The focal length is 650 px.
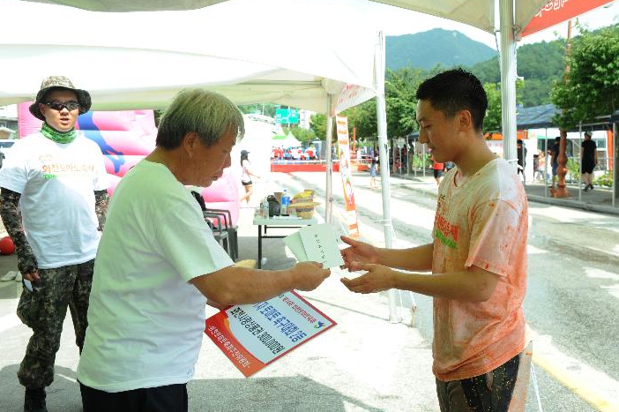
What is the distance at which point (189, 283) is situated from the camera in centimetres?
215

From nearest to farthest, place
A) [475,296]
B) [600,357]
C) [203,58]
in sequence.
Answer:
[475,296]
[600,357]
[203,58]

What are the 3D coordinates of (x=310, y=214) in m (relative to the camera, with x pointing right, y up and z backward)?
(0.02, -0.13, -9.85)

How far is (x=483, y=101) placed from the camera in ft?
7.50

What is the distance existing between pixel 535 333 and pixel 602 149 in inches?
1353

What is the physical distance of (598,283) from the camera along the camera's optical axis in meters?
8.55

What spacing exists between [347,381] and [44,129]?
2.80 m

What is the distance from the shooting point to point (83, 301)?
4236 mm

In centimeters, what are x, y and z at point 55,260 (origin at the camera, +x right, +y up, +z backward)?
(-156, -34, -403)

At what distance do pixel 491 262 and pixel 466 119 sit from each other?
0.52 m

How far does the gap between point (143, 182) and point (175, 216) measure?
0.18 meters

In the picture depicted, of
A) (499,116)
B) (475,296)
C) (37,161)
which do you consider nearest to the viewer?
(475,296)

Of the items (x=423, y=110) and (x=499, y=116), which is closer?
(x=423, y=110)

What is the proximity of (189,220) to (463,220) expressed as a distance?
0.93 m

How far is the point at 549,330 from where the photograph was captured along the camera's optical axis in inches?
251

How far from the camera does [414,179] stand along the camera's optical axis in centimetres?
3584

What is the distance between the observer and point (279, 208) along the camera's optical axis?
9987mm

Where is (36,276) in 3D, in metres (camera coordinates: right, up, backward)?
(-1.65, -0.43, -3.98)

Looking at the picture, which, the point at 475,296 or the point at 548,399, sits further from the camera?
the point at 548,399

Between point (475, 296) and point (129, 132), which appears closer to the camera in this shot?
point (475, 296)

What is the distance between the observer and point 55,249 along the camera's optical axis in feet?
13.3

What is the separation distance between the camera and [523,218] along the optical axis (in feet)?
7.19

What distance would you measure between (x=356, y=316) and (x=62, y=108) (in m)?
3.93
